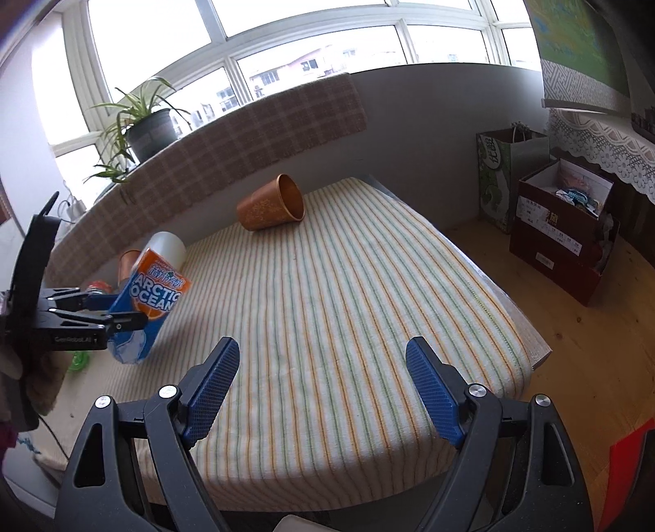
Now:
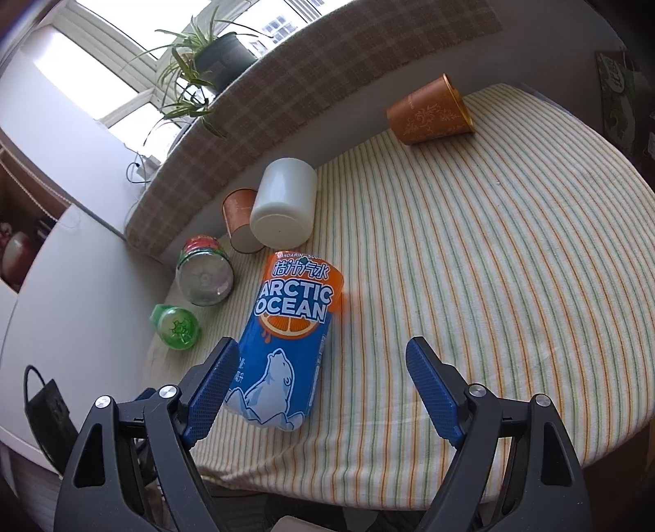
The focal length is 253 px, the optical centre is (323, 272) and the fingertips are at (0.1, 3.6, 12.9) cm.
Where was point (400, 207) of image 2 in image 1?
[225, 276]
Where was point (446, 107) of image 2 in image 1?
[273, 202]
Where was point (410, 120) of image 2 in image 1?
[249, 211]
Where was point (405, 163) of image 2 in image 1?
[244, 244]
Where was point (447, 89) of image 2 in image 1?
[277, 187]
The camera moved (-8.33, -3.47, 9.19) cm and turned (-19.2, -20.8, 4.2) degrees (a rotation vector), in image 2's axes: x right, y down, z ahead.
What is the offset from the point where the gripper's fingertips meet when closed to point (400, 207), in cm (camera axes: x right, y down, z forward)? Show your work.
In image 1: (225, 276)
Lens distortion: too large to triangulate
Estimated depth: about 22.2 cm
Right of the camera: about 7.2 cm
Down from the camera: about -6.1 cm
From the fingertips = (right, down, depth) - fingertips = (7.2, -6.1, 22.2) - (0.1, 3.6, 12.9) = (7.1, -9.7, 9.3) cm
Between the fingers? no
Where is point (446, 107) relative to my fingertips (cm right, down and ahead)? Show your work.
In image 1: (273, 202)
Lens distortion: too large to triangulate
Estimated depth: about 18.1 cm
Right of the camera: about 11.8 cm
Down from the camera: about -15.7 cm
From the fingertips = (right, down, depth) - fingertips = (11.8, -15.7, 18.1) - (0.1, 3.6, 12.9) = (11.7, -19.3, 5.2) cm
Between the fingers? no
